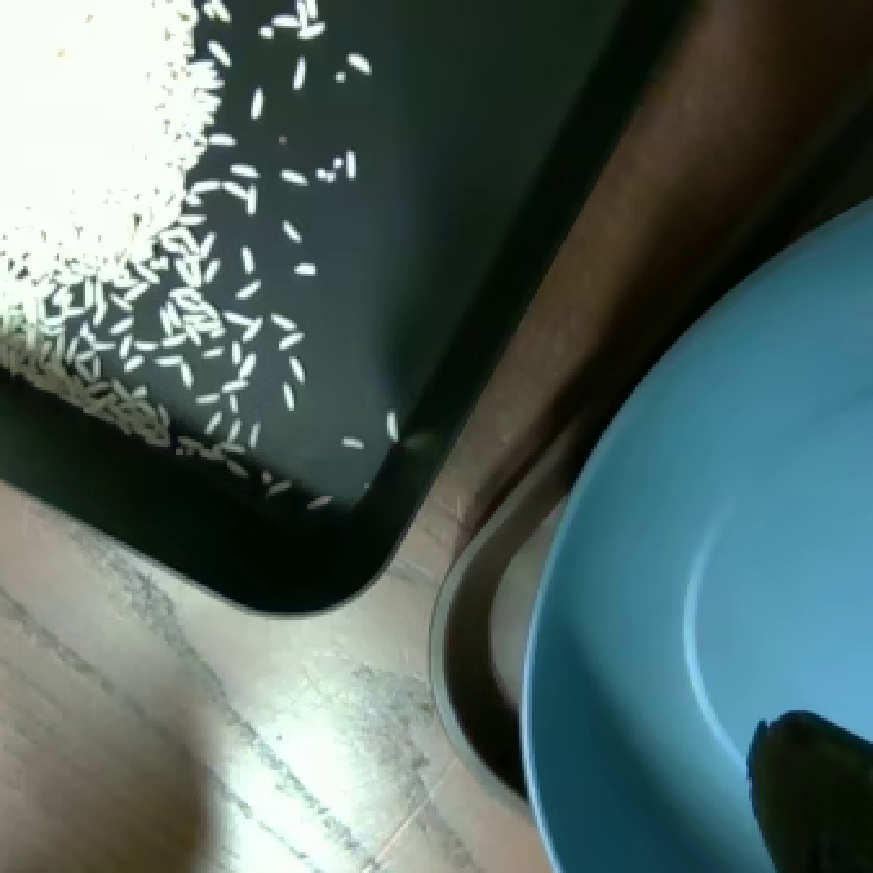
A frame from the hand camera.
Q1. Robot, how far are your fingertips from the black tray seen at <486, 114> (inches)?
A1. 5.8 inches

